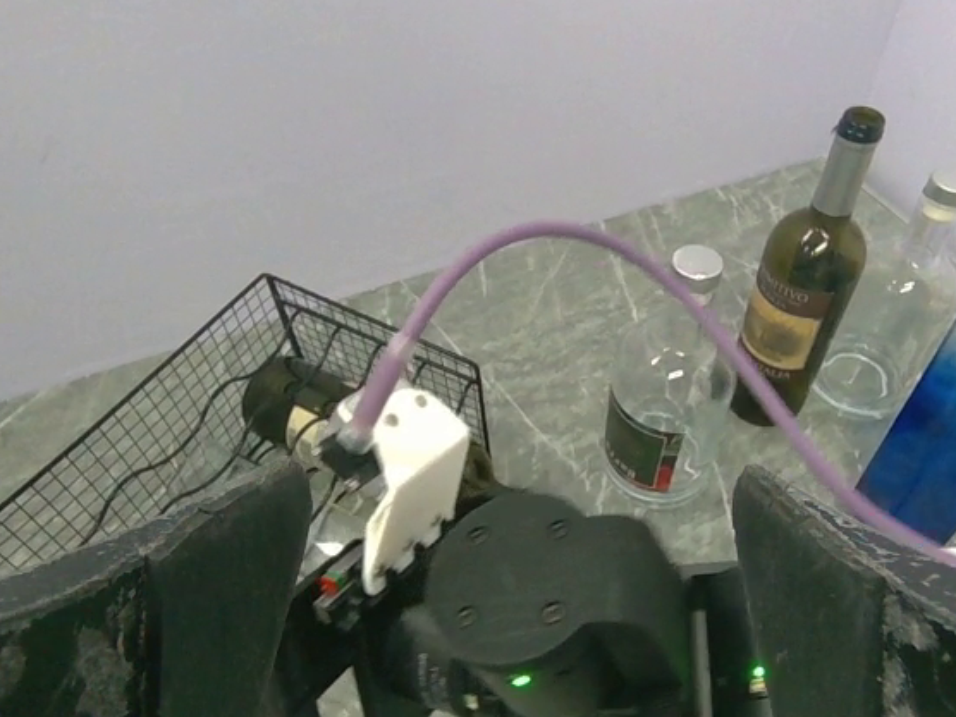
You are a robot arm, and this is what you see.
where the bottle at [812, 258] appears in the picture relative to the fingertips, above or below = Above.
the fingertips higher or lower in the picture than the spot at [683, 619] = Higher.
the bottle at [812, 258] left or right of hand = Right.
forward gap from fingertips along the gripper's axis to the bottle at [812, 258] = 33.1 cm.
